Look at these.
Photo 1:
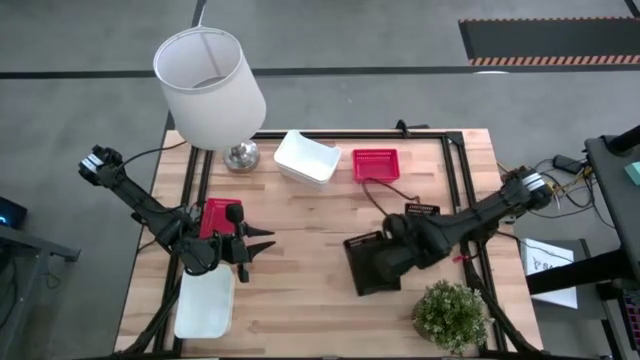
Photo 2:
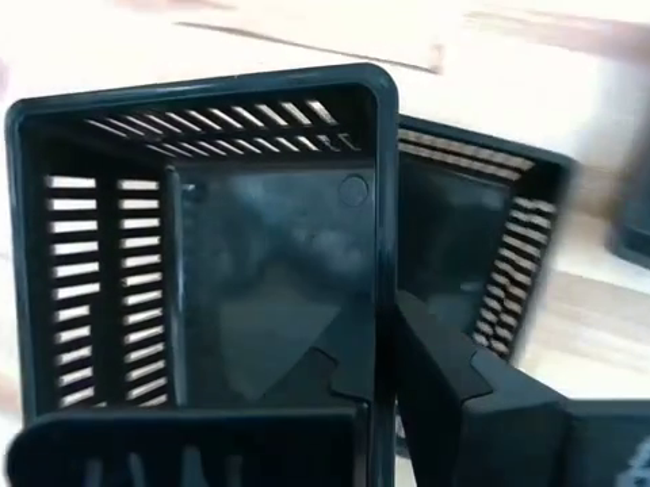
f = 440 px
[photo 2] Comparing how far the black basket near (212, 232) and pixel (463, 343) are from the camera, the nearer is pixel (463, 343).
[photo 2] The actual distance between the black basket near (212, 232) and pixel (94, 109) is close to 6.4 cm.
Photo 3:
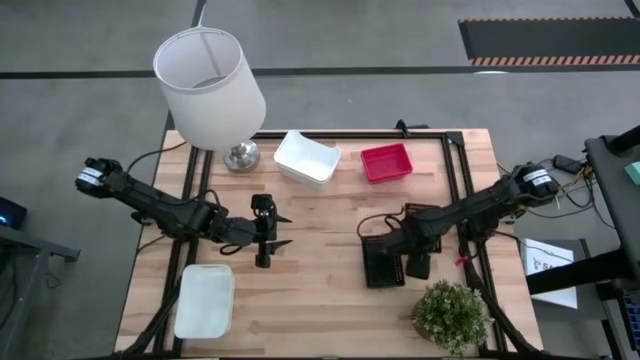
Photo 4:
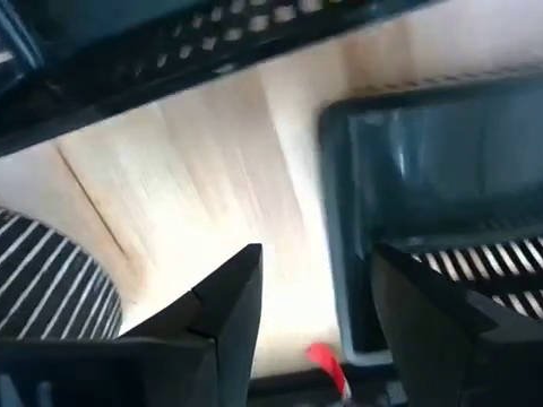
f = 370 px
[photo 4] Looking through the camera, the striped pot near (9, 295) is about 15.4 cm away.
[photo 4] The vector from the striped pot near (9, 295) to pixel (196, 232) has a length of 8.0 cm.
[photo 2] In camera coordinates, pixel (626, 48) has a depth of 21.6 cm.
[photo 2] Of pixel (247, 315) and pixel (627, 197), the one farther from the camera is pixel (627, 197).
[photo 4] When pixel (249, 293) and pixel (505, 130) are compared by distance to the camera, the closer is pixel (249, 293).
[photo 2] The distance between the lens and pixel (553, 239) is 18.9 cm.
